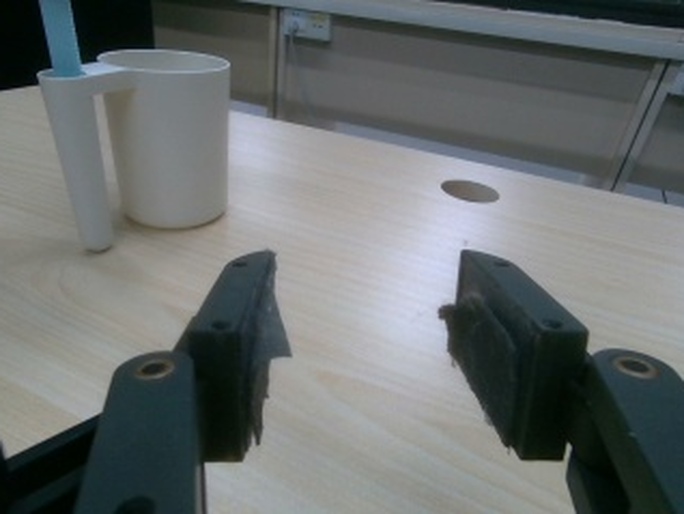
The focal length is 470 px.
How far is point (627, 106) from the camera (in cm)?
135.8
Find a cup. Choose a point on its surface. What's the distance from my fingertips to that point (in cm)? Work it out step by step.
Where the fingertips would meet: at (361, 283), depth: about 11.2 cm
Cup: at (162, 87), depth: about 24.7 cm
Ahead = object depth - fingertip depth = 24.7 - 11.2 = 13.5 cm
Right of the fingertips: about -9.4 cm
Down from the fingertips: about -9.6 cm
Distance = sqrt(ahead^2 + right^2 + down^2) = sqrt(13.5^2 + (-9.4)^2 + (-9.6)^2) = 19.0 cm
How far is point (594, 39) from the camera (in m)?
1.278
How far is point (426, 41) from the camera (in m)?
1.462
